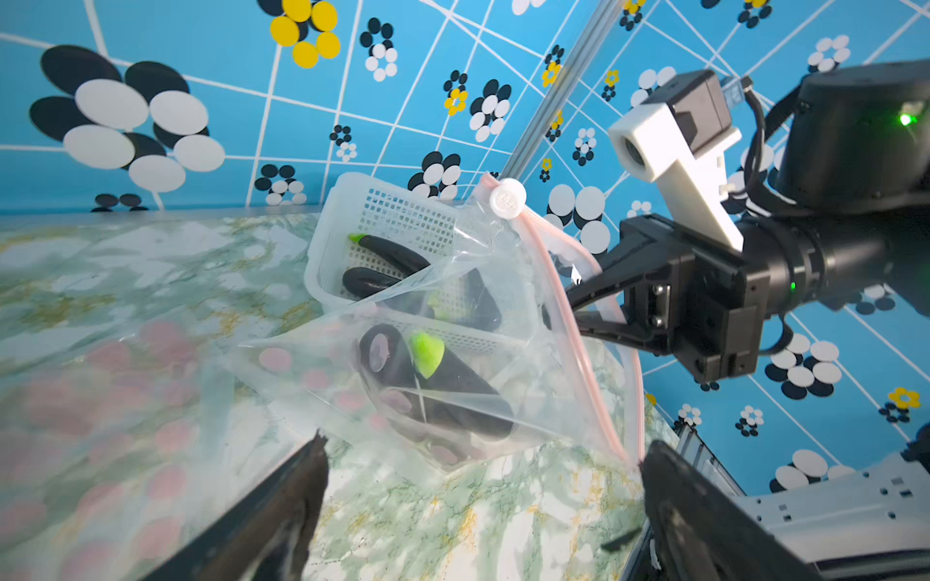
| the white slider @ (x=507, y=197) position wrt fingertips (cm; count right and up and forward as positive) | [+1.3, +4.9, +8.8] |
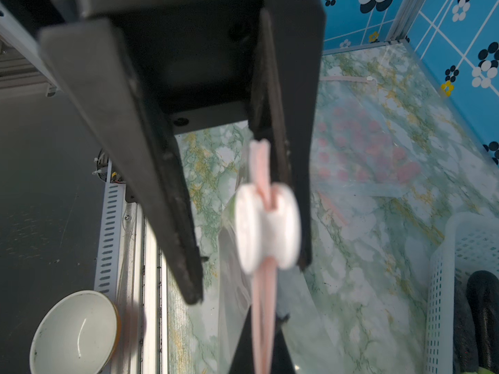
| the bowl @ (x=73, y=341) position wrt fingertips (cm; count right and up and forward as positive) | [-28.8, -28.3, +16.0] |
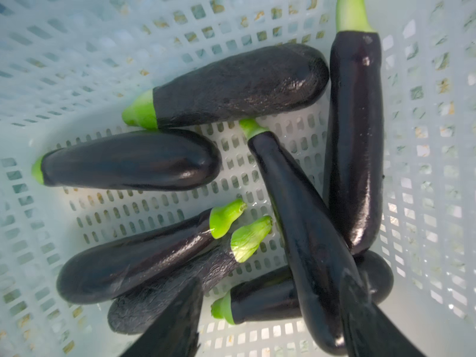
| the short eggplant @ (x=265, y=299) position wrt fingertips (cm; positive means right and up and forward) | [-0.1, -6.2, +3.6] |
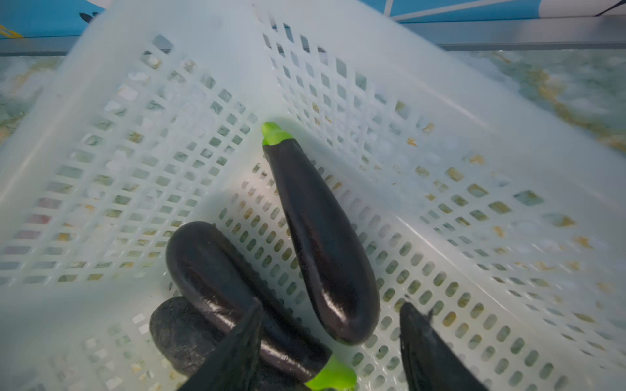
| the white basket @ (x=101, y=141) position wrt fingertips (cm; positive means right and up and forward) | [-12.9, +5.6, +6.0] |
